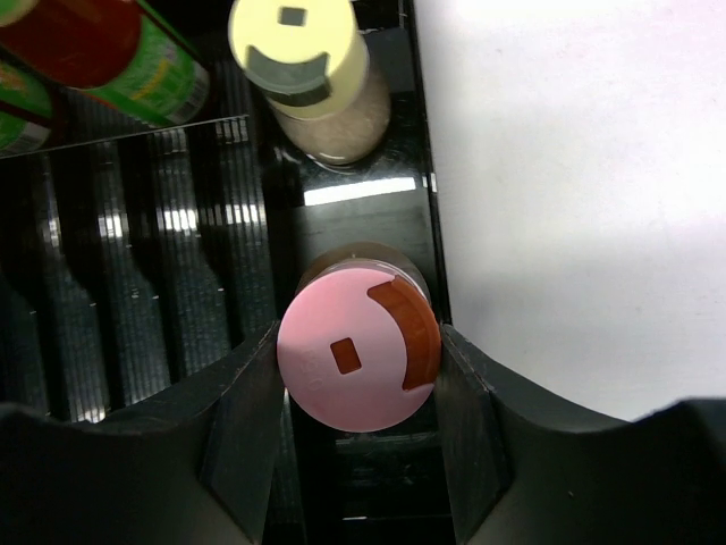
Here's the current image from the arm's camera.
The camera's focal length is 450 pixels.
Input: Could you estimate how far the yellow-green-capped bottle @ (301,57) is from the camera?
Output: 16.2 cm.
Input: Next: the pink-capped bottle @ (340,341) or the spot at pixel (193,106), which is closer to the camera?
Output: The pink-capped bottle @ (340,341).
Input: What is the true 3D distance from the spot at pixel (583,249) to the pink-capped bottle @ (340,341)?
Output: 19.2 cm.
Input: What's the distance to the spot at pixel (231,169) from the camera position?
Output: 26.8 cm.
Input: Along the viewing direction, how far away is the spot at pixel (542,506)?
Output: 6.1 cm.
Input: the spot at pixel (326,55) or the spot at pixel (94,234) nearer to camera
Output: The spot at pixel (326,55).
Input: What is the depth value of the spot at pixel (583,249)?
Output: 25.6 cm.
